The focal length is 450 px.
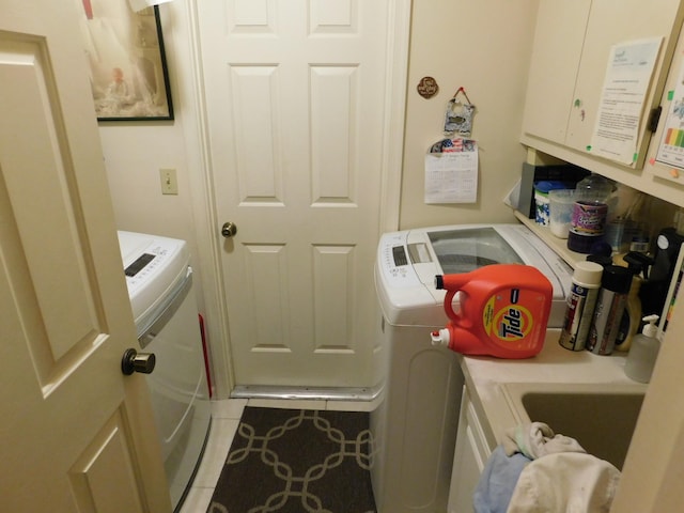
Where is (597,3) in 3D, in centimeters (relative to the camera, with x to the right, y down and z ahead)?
(66, -65, 115)

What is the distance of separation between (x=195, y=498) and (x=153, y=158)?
1403 mm

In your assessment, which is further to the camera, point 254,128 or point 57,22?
point 254,128

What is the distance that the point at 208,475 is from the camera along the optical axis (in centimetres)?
188

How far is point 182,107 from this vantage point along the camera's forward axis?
6.07ft

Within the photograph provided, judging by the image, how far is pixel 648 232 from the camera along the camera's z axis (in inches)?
53.4

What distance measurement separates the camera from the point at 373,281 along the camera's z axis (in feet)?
7.00

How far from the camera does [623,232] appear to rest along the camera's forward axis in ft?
4.43

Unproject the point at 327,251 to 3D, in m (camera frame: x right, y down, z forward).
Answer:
(-0.07, -0.02, 2.11)

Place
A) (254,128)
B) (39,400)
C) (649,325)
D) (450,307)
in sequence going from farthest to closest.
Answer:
(254,128) > (450,307) > (649,325) > (39,400)

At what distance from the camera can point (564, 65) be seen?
1354mm

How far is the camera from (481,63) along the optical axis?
170 centimetres

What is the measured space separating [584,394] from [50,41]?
1.28m

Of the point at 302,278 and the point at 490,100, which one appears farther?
the point at 302,278

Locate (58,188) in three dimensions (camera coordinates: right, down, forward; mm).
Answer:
(-473, -113, 750)

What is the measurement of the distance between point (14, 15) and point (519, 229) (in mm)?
1660

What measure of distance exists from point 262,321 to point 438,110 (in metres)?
1.28

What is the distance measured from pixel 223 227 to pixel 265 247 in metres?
0.21

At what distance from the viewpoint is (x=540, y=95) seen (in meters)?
1.56

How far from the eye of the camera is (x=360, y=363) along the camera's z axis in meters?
2.33

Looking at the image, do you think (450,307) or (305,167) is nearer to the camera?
(450,307)

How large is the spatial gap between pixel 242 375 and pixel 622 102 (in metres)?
2.03

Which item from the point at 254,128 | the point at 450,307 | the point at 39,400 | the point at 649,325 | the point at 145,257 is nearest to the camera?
the point at 39,400
